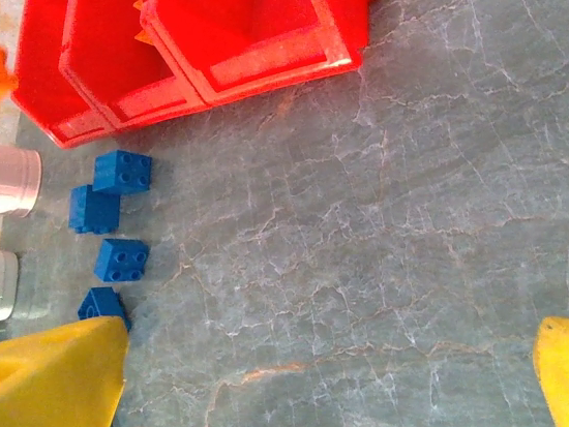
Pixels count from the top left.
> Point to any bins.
x=253, y=54
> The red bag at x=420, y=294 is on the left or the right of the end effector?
The camera can't see the red bag from here.
